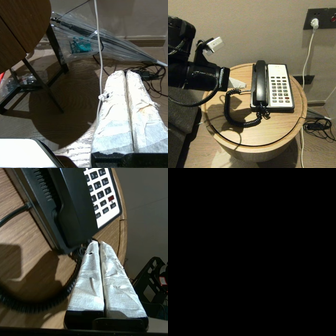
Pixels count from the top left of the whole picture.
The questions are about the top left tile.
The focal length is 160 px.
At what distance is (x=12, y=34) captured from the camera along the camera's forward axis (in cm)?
34.0

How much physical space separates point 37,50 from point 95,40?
0.399 metres

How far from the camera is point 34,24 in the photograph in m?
0.371

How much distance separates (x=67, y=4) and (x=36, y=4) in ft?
1.392

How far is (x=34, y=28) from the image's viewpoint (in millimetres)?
376

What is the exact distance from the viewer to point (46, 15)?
392mm

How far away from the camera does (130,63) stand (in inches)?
33.42

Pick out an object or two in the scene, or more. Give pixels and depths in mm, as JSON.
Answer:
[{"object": "folded umbrella", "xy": [110, 42], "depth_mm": 803}]

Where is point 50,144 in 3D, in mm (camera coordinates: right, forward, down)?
(-143, 740, 267)

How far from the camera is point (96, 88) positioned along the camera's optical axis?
84.8 centimetres

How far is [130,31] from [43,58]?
1.670 ft

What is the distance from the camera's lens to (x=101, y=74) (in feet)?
2.813

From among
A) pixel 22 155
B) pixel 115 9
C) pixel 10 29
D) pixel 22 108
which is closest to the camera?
pixel 10 29

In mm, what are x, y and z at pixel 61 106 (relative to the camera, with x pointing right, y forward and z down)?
(-109, 825, 110)

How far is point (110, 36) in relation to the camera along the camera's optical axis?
0.800m

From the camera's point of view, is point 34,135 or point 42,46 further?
point 42,46

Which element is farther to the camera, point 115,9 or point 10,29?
point 115,9

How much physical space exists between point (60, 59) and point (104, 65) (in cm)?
24.2
